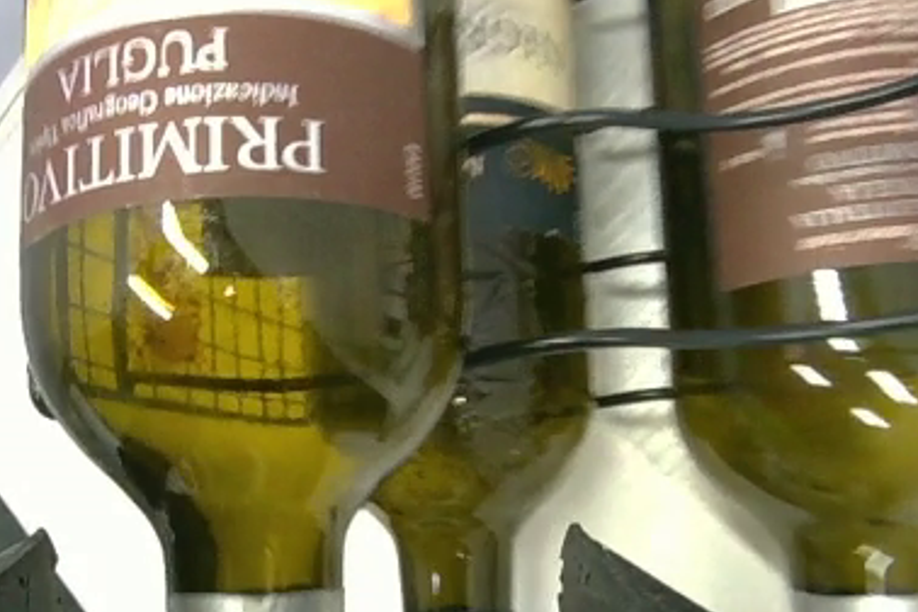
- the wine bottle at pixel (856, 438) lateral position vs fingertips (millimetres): right by 107
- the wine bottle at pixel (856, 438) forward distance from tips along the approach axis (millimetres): 39
